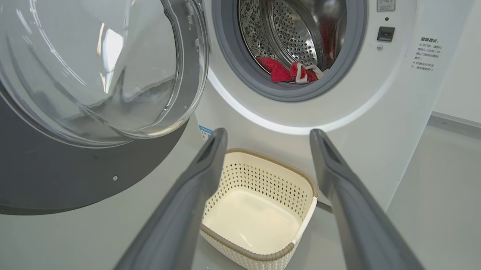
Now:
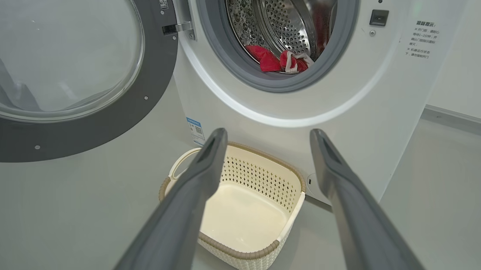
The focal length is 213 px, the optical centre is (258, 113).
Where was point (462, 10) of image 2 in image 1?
[463, 28]
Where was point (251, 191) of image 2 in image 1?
[262, 197]
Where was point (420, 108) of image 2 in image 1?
[426, 116]
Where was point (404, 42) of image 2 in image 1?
[409, 56]
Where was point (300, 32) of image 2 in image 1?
[307, 43]
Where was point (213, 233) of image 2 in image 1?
[229, 236]
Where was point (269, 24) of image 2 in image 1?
[277, 36]
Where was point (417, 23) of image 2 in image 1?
[422, 39]
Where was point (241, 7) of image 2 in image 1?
[251, 20]
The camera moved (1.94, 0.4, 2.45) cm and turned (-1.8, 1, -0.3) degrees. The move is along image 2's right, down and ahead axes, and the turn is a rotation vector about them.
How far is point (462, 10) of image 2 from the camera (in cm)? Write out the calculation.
Match in image 1: (463, 28)
Lens distortion: too large to triangulate
Depth by eye ≈ 22.8 cm
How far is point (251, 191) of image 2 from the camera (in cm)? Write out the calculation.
Match in image 1: (262, 197)
Lens distortion: small
With the camera's turn undone = (262, 197) rotated by (1.8, -1, 0.3) degrees = (258, 189)
Shift in x = 258 - 251 = 7 px, too small to triangulate
Depth by eye ≈ 57.3 cm
